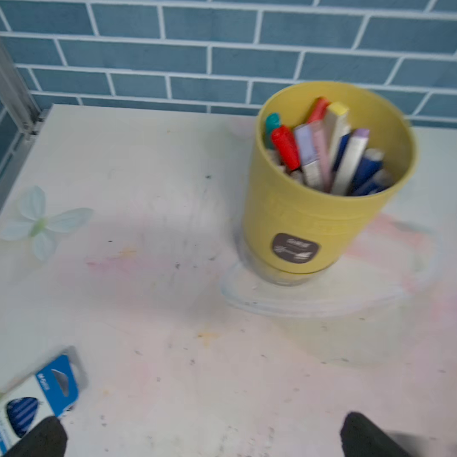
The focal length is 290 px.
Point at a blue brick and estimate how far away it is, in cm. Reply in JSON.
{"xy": [190, 23], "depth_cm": 37.1}
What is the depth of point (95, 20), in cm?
38.4
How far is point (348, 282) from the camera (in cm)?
32.7
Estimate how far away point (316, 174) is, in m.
0.26
